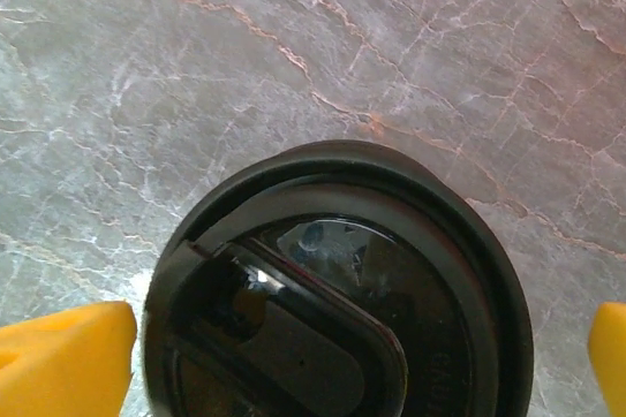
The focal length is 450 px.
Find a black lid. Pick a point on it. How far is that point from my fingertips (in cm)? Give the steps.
Where the fingertips would meet: at (365, 324), depth ≈ 9.3 cm
Black lid: at (333, 296), depth ≈ 8.8 cm
Forward = object depth − fingertip depth = 8.8 − 9.3 = -0.5 cm
Right of the fingertips ≈ -0.6 cm
Down from the fingertips ≈ -0.8 cm
Total distance = √(forward² + right² + down²) = √((-0.5)² + (-0.6)² + (-0.8)²) = 1.1 cm
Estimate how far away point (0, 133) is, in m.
0.171
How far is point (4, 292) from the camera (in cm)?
16.4
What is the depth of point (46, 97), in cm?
17.4
